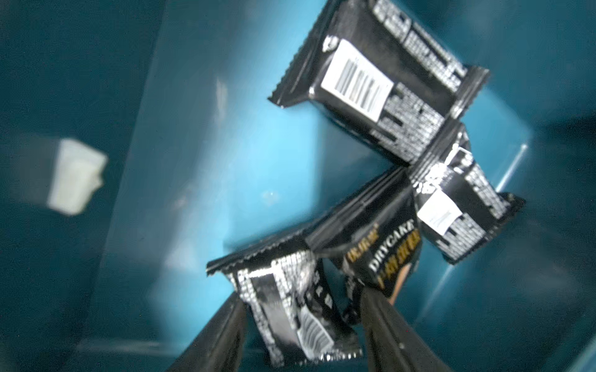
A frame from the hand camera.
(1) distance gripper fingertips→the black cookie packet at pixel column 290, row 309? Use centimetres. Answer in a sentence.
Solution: From the fingertips, the distance to the black cookie packet at pixel column 290, row 309 comes to 0.8 centimetres.
